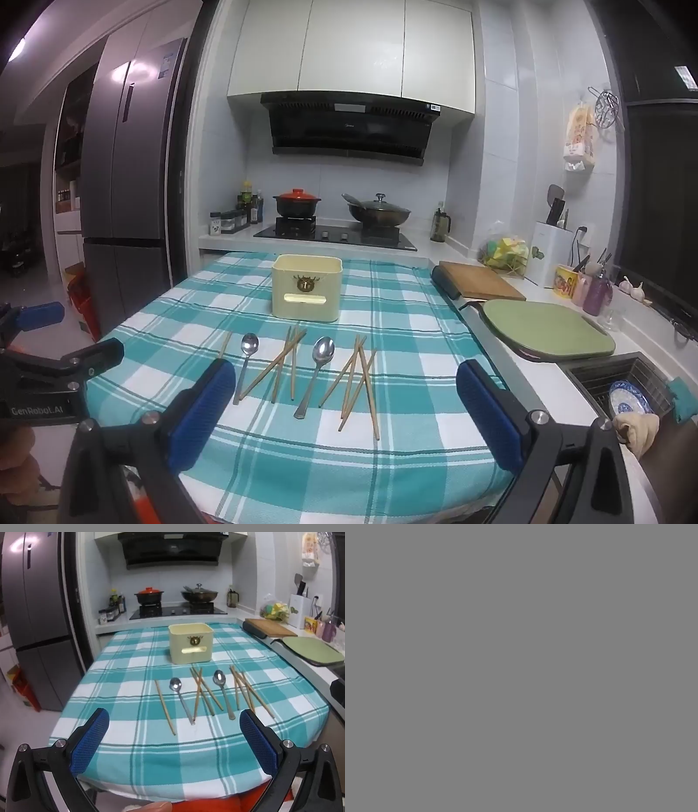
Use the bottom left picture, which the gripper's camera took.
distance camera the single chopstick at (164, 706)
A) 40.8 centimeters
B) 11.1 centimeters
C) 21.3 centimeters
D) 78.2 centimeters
A) 40.8 centimeters
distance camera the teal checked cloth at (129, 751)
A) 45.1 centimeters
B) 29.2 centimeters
B) 29.2 centimeters
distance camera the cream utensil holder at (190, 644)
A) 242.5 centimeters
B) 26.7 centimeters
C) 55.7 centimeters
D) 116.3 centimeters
C) 55.7 centimeters
